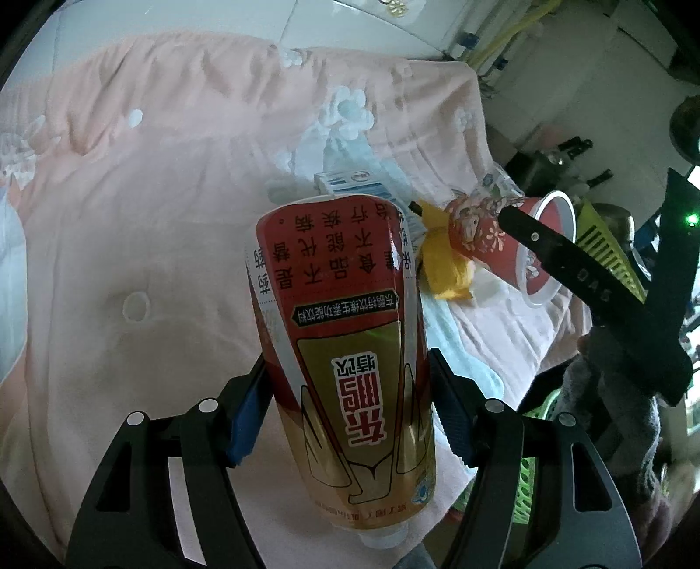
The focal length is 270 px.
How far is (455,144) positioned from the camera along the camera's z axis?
45.0cm

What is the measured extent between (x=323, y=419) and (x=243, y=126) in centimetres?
35.2

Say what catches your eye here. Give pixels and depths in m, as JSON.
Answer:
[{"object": "cup", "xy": [495, 245], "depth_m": 0.172}, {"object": "pink blanket", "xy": [131, 228], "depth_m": 0.170}, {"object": "yellow wrapper", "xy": [446, 267], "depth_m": 0.232}]

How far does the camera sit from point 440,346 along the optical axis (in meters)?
0.24

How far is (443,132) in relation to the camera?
17.45 inches

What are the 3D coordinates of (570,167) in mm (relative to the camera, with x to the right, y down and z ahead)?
(738, -389, 627)

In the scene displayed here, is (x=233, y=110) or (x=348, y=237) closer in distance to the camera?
(x=348, y=237)

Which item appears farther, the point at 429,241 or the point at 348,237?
the point at 429,241

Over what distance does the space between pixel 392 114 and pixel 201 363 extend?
46.4 centimetres

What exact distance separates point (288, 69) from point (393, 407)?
0.39 metres

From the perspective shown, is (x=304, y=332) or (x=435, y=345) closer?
(x=304, y=332)

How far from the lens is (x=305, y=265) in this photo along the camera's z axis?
0.300 ft

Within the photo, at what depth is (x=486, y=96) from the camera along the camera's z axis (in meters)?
0.49

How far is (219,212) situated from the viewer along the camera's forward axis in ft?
0.71

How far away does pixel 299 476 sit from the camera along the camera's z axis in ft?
0.43

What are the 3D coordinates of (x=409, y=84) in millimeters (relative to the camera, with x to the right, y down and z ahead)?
(106, -367, 394)

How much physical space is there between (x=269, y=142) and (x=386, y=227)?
29.3 centimetres

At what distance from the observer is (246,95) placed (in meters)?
0.27
